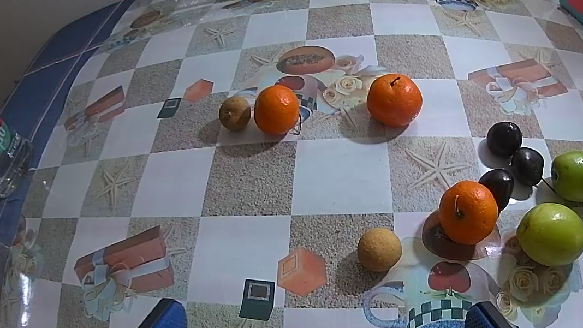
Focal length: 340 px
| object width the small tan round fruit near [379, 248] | 25mm |
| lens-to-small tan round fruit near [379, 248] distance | 181mm |
